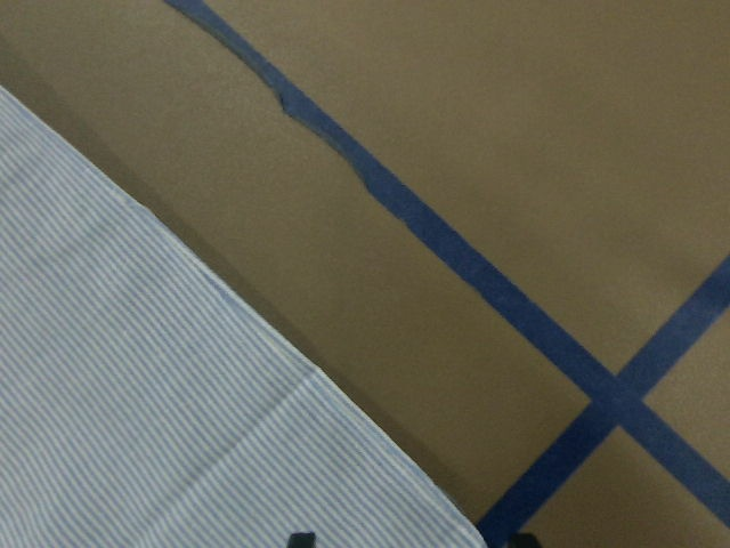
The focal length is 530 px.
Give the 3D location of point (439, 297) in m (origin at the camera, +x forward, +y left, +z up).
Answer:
(0.170, -0.024, -0.008)

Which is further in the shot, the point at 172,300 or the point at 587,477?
the point at 172,300

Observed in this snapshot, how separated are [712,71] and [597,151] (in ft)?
0.150

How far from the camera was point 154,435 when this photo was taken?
0.173 metres

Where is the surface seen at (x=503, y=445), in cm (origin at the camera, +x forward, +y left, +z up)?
(16.2, -4.2, -5.3)

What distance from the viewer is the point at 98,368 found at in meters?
0.179

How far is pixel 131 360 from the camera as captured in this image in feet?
0.584

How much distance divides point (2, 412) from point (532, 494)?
177 mm

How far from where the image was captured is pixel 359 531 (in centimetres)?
15.8

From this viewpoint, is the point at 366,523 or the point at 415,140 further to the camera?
the point at 415,140

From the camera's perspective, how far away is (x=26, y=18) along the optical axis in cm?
20.2

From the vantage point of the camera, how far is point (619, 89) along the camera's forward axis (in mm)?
173

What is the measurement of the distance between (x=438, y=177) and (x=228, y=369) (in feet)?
0.307

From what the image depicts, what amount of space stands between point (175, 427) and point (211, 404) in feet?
0.046

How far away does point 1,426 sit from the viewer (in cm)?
17.9

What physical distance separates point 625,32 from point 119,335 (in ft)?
0.651

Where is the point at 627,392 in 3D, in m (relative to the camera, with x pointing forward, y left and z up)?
(0.160, -0.079, -0.036)

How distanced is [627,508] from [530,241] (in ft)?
0.277

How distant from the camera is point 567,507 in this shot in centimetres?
15.7

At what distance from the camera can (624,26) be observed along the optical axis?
6.91 inches

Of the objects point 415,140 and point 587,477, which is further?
point 415,140
